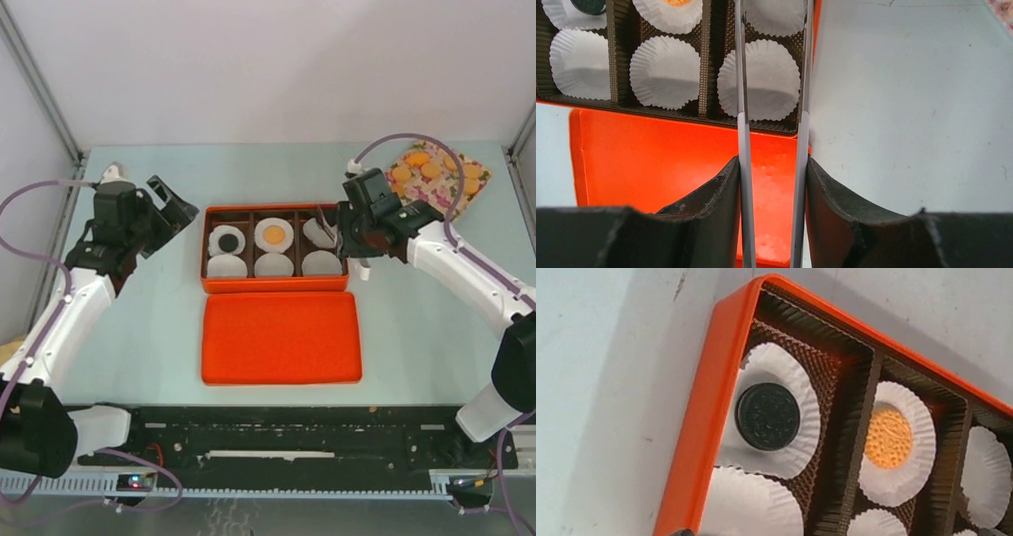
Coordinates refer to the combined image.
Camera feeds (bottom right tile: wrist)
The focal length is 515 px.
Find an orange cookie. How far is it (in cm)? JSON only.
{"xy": [887, 435], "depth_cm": 41.2}
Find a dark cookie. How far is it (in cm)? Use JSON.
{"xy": [768, 415], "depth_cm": 34.8}
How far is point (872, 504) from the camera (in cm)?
40.1
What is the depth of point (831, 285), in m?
0.396
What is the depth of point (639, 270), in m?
0.309
